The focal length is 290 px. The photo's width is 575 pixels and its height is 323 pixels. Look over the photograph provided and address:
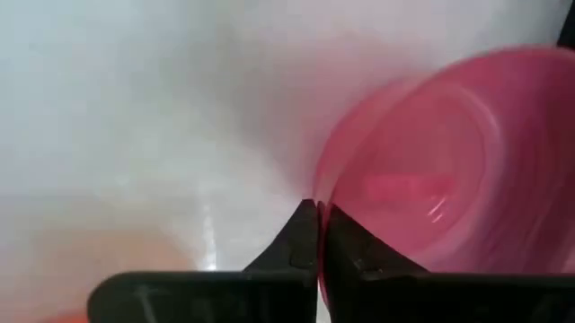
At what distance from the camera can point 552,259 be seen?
137 mm

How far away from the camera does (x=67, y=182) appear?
0.325 ft

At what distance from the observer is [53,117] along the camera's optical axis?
9.0 cm

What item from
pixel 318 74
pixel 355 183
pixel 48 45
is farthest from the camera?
pixel 355 183

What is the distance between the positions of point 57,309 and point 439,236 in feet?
0.58

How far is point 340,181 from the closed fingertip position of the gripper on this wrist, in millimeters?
26

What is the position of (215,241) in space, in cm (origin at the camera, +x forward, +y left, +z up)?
(12.4, 3.2, -3.4)

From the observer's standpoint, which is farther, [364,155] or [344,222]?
[364,155]

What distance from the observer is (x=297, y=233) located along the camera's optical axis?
0.08 m

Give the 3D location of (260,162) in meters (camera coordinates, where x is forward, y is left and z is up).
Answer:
(0.117, 0.011, 0.000)

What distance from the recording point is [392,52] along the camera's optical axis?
0.371ft

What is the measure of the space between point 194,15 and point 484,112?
0.13 metres

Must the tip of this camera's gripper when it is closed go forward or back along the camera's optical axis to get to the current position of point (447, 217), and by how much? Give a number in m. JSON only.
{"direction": "forward", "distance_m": 0.037}

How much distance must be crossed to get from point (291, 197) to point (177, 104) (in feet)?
0.20

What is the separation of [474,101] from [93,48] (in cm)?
14.8

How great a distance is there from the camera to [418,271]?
58 millimetres

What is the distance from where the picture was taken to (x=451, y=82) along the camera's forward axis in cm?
12.5

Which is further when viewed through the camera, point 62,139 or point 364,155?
point 364,155

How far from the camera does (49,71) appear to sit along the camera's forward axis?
85mm

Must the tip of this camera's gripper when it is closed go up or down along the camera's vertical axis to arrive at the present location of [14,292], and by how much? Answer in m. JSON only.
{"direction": "down", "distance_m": 0.031}

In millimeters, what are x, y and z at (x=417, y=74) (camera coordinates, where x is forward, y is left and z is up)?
(121, -53, 37)

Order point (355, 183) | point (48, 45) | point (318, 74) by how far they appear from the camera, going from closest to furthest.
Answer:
point (48, 45), point (318, 74), point (355, 183)

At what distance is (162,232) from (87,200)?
29mm

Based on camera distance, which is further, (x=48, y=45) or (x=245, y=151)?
(x=245, y=151)

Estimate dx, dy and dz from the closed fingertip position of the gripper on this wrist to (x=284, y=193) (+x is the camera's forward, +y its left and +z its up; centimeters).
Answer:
(1.6, 1.3, 0.6)

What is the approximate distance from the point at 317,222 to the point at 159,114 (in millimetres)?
64

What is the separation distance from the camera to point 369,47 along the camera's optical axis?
10.9cm
